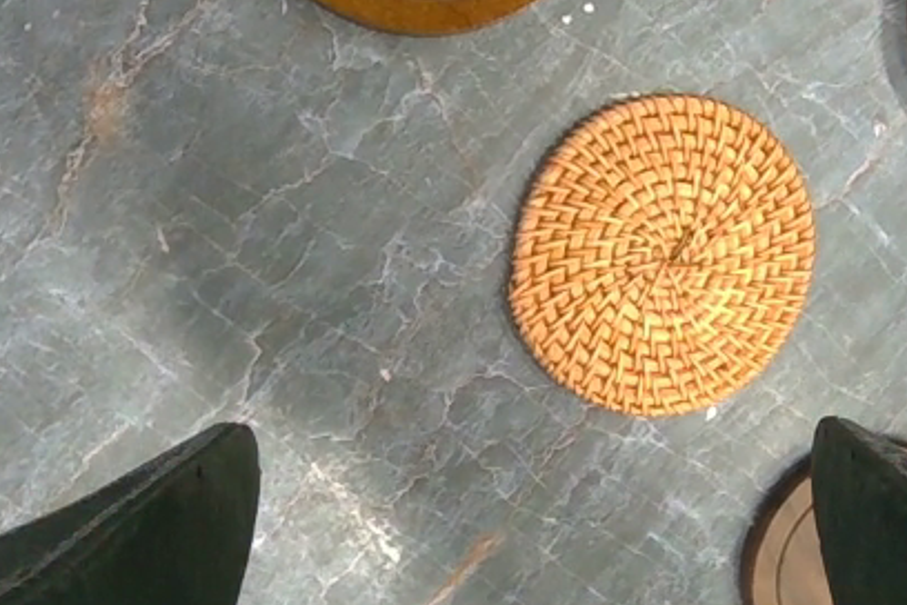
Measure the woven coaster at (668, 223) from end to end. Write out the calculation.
True span ≈ 9.8 cm
Edge pixels: (613, 409), (715, 103)
Span in pixels = sqrt((715 - 613)^2 + (409 - 103)^2) = 323 px
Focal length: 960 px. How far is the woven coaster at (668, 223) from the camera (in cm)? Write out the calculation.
Distance from the camera = focal length * true span / span in pixels = 960 * 9.8 / 323 = 29.1 cm
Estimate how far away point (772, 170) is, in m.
0.30
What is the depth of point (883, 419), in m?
0.33
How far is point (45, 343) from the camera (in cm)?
25.9
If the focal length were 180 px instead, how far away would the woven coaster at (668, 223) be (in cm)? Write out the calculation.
Distance from the camera = focal length * true span / span in pixels = 180 * 9.8 / 323 = 5.5 cm
